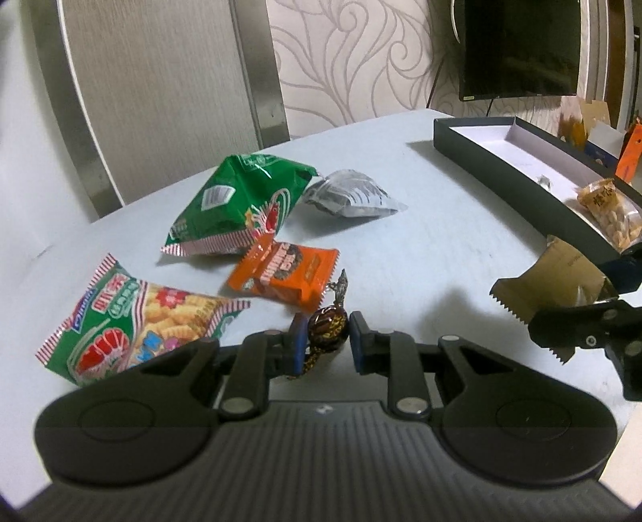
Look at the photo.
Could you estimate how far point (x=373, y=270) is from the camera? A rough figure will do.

219 mm

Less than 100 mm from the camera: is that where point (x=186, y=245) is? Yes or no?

no

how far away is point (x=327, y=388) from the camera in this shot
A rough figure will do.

153 mm

